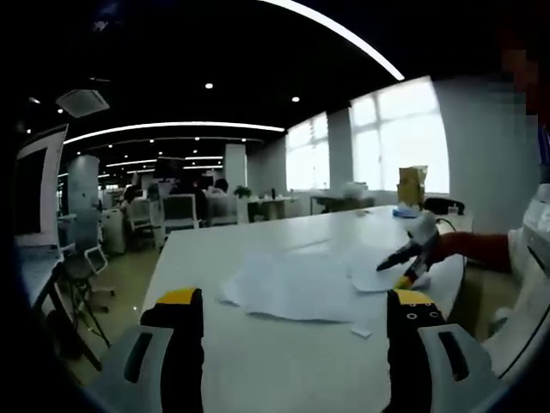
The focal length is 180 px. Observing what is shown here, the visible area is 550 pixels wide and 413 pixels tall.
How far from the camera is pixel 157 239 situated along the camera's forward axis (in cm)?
307.4

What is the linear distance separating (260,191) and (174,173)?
3.820m

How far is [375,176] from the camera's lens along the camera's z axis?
2805mm

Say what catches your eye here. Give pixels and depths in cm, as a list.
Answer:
- box (411,182): 154.3 cm
- white table (206,249): 65.1 cm

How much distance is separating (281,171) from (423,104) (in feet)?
14.106

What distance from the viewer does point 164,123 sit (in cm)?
293.6

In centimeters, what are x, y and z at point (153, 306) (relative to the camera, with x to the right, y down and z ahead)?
(-29.8, 21.3, 25.7)

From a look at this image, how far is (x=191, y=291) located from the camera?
0.095 m

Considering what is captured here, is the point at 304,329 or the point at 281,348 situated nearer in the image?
the point at 281,348

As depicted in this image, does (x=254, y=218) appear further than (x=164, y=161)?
Yes

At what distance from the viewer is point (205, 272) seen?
461 mm

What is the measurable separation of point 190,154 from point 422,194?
6561 millimetres

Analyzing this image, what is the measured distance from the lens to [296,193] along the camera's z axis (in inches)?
189.42

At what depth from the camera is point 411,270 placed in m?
0.323

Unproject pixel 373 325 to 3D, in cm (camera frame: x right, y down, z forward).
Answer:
(14.1, 20.6, 24.2)

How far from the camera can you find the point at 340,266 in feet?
1.656

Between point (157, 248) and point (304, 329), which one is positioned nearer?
point (304, 329)

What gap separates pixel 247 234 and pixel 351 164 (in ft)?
9.130
